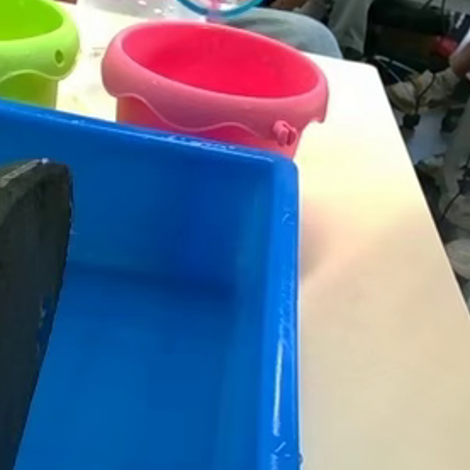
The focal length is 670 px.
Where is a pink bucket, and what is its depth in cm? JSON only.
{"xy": [235, 75], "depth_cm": 36.8}
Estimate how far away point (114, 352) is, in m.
0.249
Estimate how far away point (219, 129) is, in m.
0.294
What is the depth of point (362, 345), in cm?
30.7
